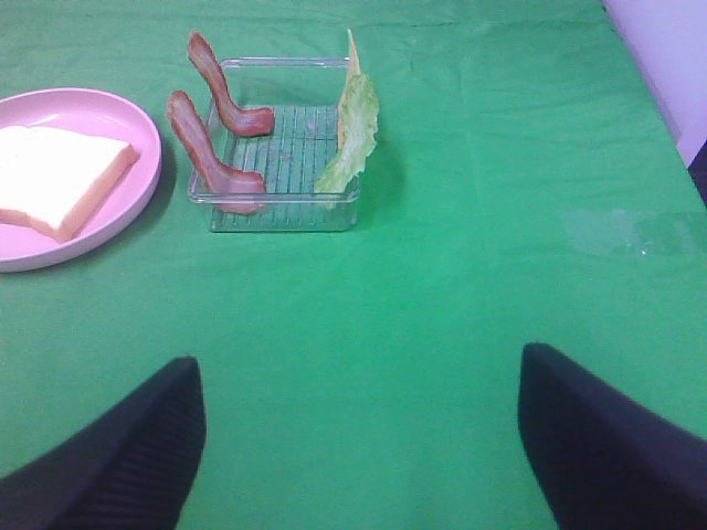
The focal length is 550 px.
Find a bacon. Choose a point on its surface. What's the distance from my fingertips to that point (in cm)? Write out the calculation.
Where the fingertips would meet: pixel (355, 388), depth ~ 12.0 cm
Bacon: pixel (246, 122), depth ~ 52.9 cm
Forward = object depth - fingertip depth = 52.9 - 12.0 = 40.9 cm
Right of the fingertips ~ -10.3 cm
Down from the fingertips ~ -14.9 cm
Straight-line distance = sqrt(forward**2 + right**2 + down**2) = sqrt(40.9**2 + (-10.3)**2 + (-14.9)**2) = 44.7 cm
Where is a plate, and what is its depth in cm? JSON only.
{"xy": [86, 110], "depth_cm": 53.4}
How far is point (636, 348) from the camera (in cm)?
39.1
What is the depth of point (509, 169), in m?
0.508
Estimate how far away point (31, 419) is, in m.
0.355
